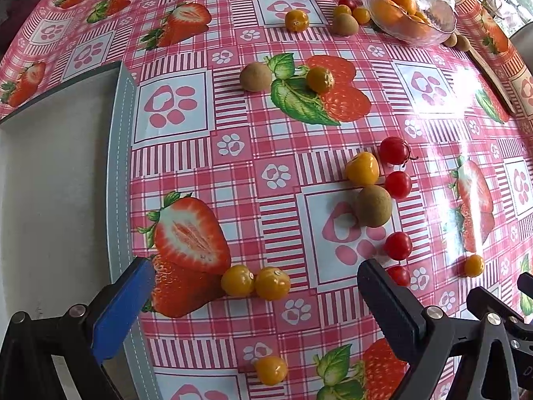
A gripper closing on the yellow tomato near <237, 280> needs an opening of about 20 mm.
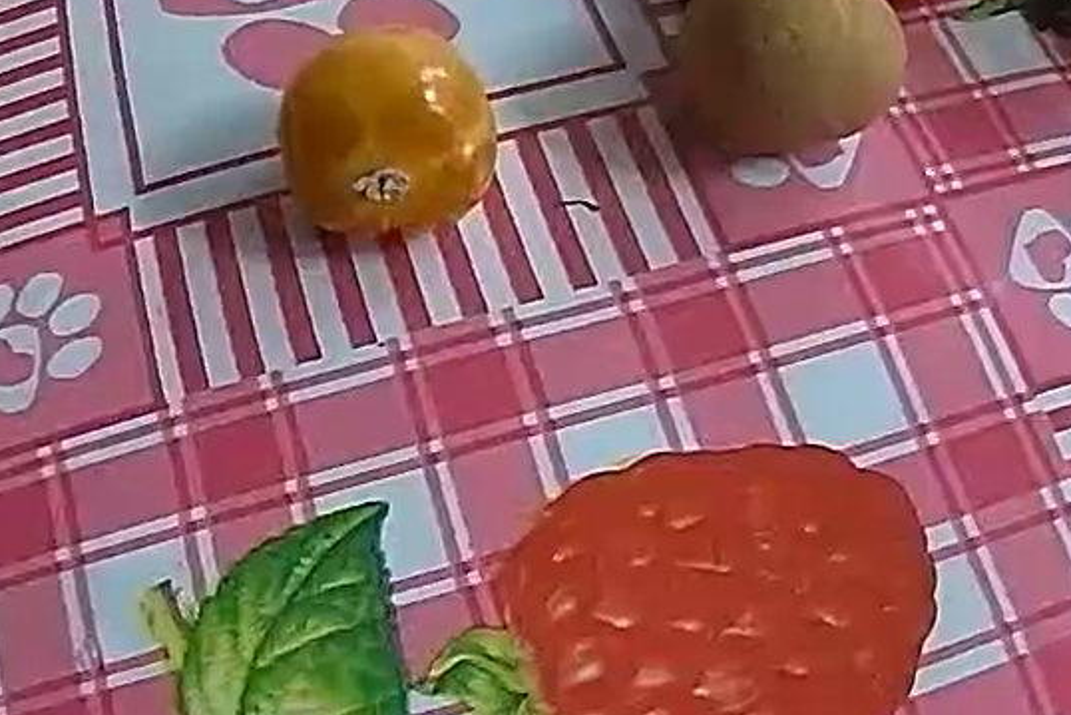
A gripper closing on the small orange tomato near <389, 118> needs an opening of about 24 mm.
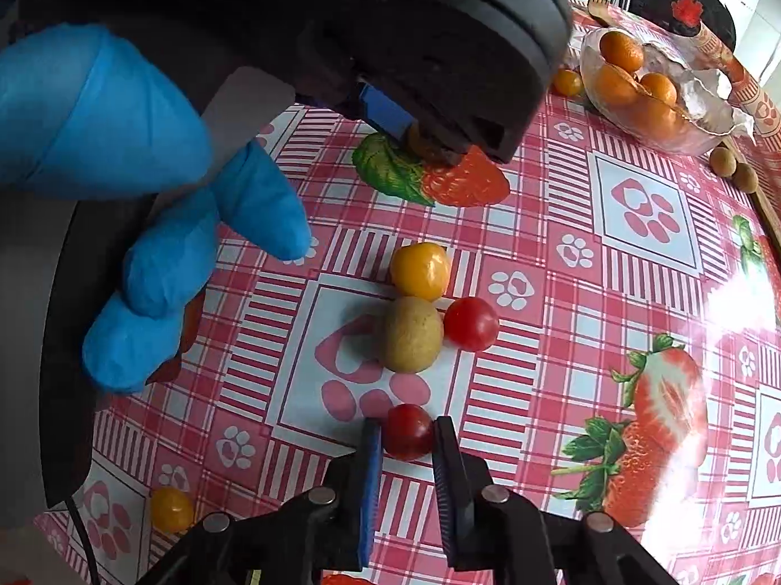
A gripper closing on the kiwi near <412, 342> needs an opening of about 20 mm.
